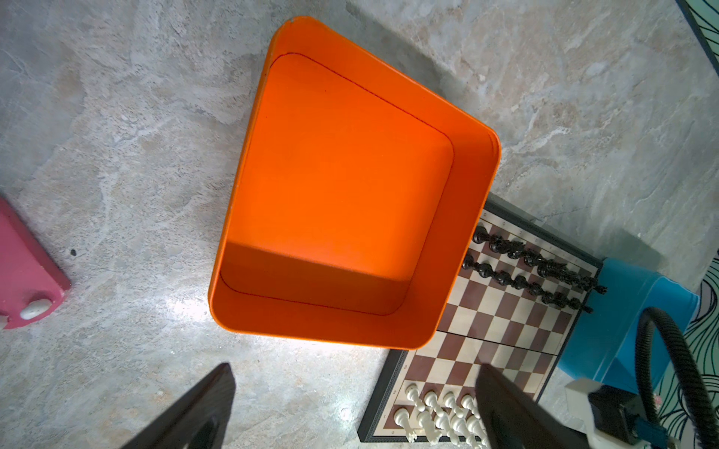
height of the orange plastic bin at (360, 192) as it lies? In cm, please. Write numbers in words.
Five centimetres

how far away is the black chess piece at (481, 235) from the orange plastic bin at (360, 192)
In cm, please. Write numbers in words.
Thirteen centimetres

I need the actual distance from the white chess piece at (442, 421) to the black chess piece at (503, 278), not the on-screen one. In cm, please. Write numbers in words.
Eighteen centimetres

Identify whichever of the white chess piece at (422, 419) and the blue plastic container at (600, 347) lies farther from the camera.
The blue plastic container

